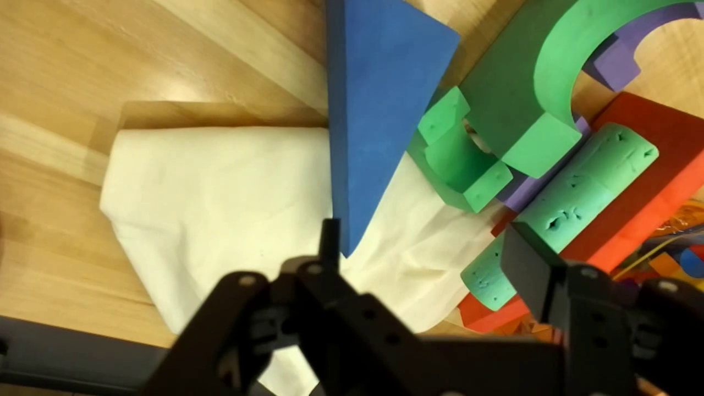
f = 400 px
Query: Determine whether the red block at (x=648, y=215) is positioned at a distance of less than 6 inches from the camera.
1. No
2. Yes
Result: 1
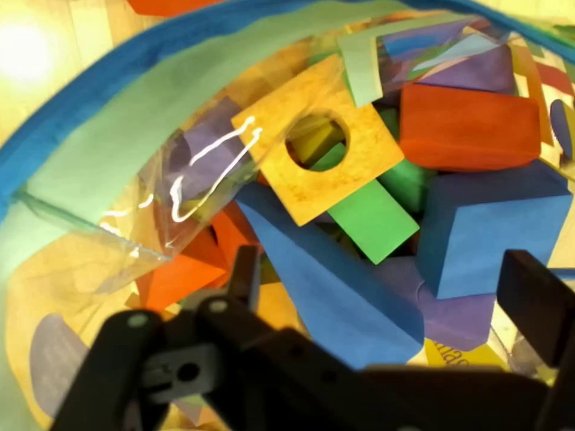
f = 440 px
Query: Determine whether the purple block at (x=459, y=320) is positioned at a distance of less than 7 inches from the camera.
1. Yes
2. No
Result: 2
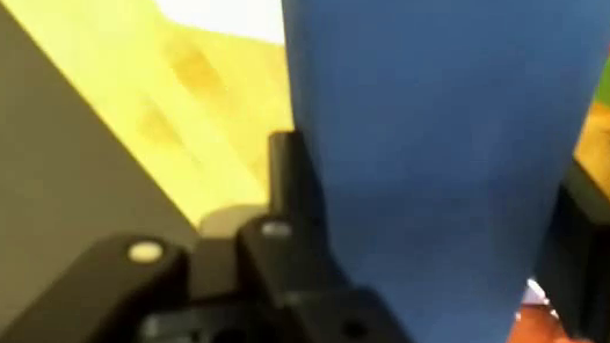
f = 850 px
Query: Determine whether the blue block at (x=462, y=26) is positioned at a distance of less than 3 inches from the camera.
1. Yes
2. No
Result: 2
